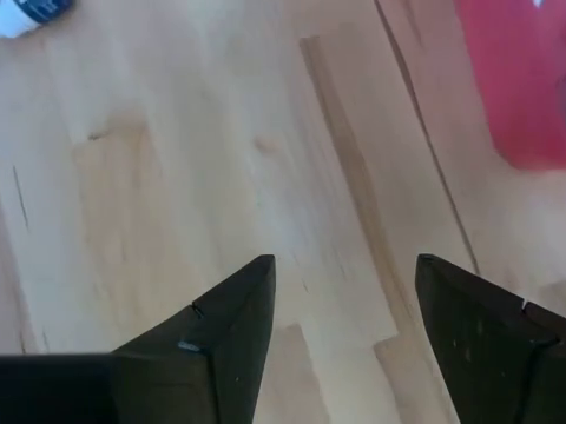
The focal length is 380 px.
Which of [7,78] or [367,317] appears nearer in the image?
[367,317]

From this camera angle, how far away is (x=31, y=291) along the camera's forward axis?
0.211 m

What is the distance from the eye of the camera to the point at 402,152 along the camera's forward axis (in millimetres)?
184

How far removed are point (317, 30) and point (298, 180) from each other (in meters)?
0.079

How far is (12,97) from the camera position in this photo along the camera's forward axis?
0.222 meters

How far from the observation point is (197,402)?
5.4 cm

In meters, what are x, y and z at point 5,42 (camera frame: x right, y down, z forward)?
(-0.152, -0.093, 0.225)

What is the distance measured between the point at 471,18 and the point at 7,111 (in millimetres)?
249

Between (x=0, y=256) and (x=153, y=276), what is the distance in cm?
8.5

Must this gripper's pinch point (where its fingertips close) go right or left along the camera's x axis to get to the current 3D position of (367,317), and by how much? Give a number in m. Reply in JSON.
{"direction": "right", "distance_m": 0.020}

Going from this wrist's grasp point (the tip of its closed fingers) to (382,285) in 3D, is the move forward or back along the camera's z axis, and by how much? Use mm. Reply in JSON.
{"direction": "forward", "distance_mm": 73}

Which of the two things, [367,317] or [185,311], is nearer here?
[185,311]

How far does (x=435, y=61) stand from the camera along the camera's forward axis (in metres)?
0.185

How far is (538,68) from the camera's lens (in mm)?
176

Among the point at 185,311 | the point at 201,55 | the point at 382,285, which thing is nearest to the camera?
the point at 185,311

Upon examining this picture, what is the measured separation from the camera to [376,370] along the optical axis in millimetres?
179

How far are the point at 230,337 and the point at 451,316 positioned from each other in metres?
0.054

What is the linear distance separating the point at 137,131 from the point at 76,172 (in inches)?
1.55

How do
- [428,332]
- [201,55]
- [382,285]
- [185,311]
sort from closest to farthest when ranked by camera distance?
1. [185,311]
2. [428,332]
3. [382,285]
4. [201,55]

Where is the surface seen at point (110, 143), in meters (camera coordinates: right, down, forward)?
(-0.090, -0.036, 0.210)

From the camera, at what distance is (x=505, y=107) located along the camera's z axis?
17.7 centimetres

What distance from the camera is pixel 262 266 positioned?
98mm

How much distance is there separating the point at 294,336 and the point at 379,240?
2.44 inches

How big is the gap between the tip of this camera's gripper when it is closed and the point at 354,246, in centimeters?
7.9

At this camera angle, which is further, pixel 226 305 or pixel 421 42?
pixel 421 42

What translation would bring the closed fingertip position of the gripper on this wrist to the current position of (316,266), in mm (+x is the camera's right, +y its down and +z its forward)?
(-4, 8, 80)

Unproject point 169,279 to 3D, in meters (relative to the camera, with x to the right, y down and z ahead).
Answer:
(-0.057, 0.034, 0.199)
